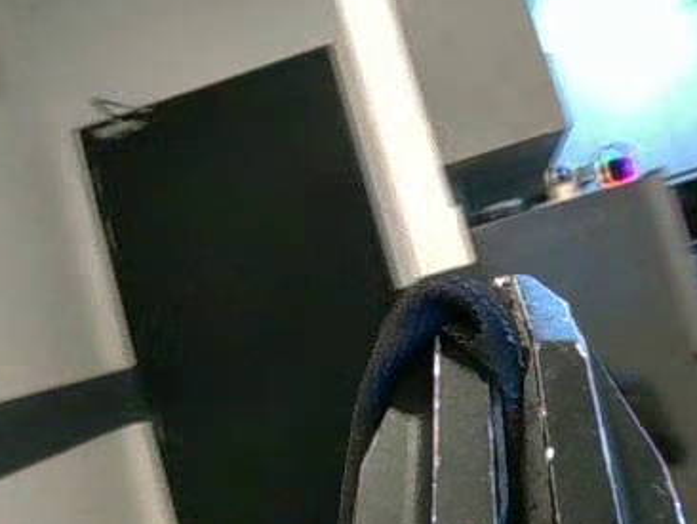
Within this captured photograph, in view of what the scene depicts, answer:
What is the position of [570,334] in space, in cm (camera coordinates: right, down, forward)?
(2.4, 0.8, 8.5)

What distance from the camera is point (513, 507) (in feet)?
0.24

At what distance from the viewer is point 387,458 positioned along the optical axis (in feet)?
0.25

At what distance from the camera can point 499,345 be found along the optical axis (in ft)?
0.27

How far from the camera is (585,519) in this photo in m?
0.07

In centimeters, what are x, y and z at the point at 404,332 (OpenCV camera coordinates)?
(0.6, 0.8, 8.8)

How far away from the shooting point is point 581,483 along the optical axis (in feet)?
0.23

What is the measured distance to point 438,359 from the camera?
8.2cm

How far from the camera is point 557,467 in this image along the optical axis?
7.0 cm

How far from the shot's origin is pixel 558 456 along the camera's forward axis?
0.07 metres

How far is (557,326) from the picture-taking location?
0.09m

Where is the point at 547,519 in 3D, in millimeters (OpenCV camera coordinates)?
(17, 22, 68)
